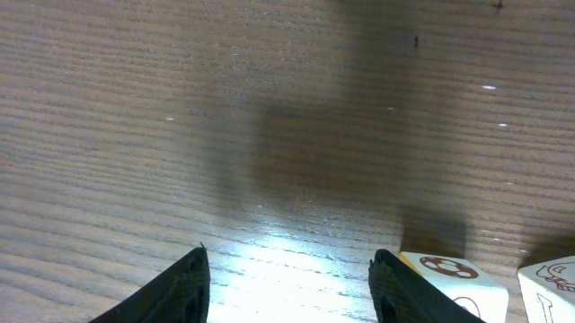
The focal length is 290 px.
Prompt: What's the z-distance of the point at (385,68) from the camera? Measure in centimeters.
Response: 13.0 cm.

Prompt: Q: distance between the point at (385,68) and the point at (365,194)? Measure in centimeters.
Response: 5.7 cm.

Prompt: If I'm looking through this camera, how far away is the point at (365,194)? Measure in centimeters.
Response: 13.3 cm.

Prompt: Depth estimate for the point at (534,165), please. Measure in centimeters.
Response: 12.9 cm.

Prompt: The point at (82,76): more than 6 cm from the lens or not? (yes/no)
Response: Yes.

